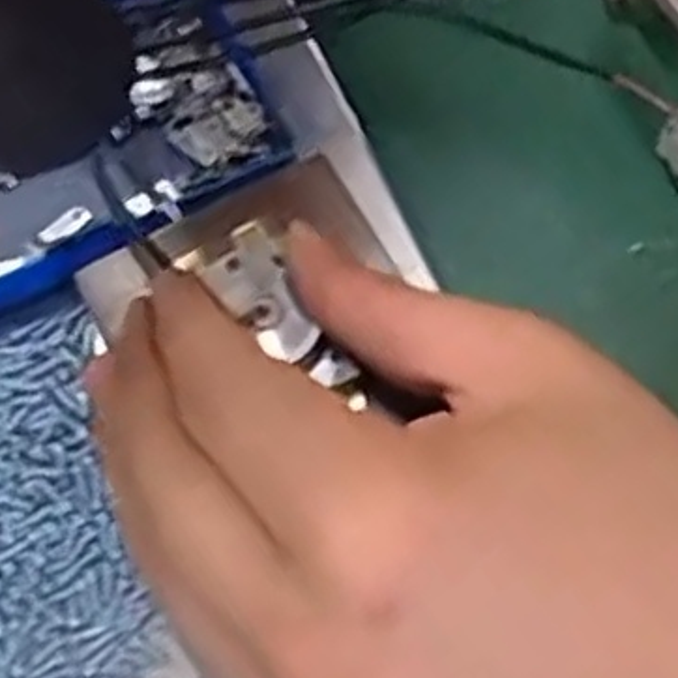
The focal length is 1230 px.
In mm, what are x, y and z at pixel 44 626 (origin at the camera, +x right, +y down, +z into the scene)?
(-63, 61, 268)

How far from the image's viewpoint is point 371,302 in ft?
0.801

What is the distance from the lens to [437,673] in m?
0.198

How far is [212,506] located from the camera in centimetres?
20.4

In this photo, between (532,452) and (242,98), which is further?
(242,98)

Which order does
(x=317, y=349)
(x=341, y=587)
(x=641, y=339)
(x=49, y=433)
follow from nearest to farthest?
(x=341, y=587) → (x=317, y=349) → (x=49, y=433) → (x=641, y=339)

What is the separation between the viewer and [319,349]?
0.249 metres

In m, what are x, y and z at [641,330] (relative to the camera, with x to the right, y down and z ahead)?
(0.078, -0.002, 0.316)

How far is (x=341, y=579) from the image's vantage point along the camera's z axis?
189 millimetres

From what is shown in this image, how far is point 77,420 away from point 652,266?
151 millimetres

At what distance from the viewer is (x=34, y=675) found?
26.5 cm

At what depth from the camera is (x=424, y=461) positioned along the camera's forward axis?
0.200 meters

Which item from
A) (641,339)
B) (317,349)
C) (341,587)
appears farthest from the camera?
(641,339)

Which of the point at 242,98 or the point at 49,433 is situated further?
the point at 242,98

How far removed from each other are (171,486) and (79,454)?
7.8cm

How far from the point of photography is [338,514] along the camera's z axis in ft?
0.632

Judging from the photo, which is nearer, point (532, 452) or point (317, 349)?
point (532, 452)

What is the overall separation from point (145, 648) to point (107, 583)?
0.016m

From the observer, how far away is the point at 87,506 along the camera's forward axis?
0.278 m

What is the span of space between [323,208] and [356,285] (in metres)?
0.037

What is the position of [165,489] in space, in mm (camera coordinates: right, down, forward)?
(-29, 25, 212)

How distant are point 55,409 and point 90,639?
0.053 metres
